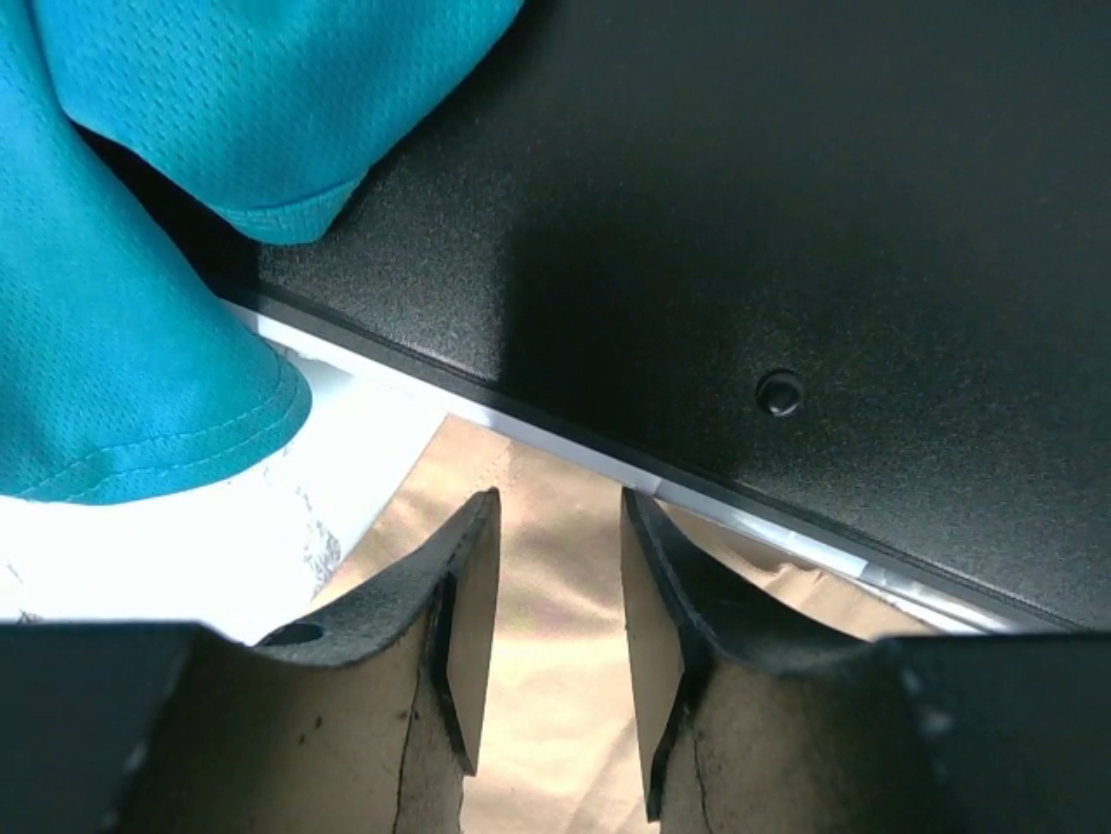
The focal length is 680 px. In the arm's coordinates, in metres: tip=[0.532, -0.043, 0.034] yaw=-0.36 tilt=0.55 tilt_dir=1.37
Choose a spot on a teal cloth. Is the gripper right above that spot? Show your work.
Teal cloth: pixel (141, 395)
Spot straight below the gripper: (565, 473)
Offset right in the image: about -0.074 m
Offset up in the image: about 0.031 m
Image right, in the arm's axes = (cos(yaw), sin(yaw)) = (cos(-0.36), sin(-0.36)) = (0.936, -0.352)
Image up, in the arm's axes = (-sin(yaw), cos(yaw)) = (0.352, 0.936)
Move = offset right * image right + offset up * image up = -0.074 * (0.936, -0.352) + 0.031 * (0.352, 0.936) = (-0.058, 0.055) m
Target = tip + move = (0.532, -0.043) + (-0.058, 0.055) = (0.474, 0.012) m
Distance to move = sqrt((-0.058)^2 + 0.055^2) = 0.080 m
Lined up (within 0.02 m)? 0.080 >= 0.02, so no
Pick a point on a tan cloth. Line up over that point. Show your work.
Tan cloth: pixel (561, 768)
Spot straight below the gripper: (565, 473)
Offset right in the image: about -0.002 m
Offset up in the image: about -0.099 m
Image right, in the arm's axes = (cos(yaw), sin(yaw)) = (cos(-0.36), sin(-0.36)) = (0.936, -0.352)
Image up, in the arm's axes = (-sin(yaw), cos(yaw)) = (0.352, 0.936)
Move = offset right * image right + offset up * image up = -0.002 * (0.936, -0.352) + (-0.099) * (0.352, 0.936) = (-0.037, -0.092) m
Target = tip + move = (0.532, -0.043) + (-0.037, -0.092) = (0.495, -0.135) m
Distance to move = sqrt((-0.037)^2 + (-0.092)^2) = 0.099 m
Lined up already (within 0.02 m)? 0.099 >= 0.02, so no
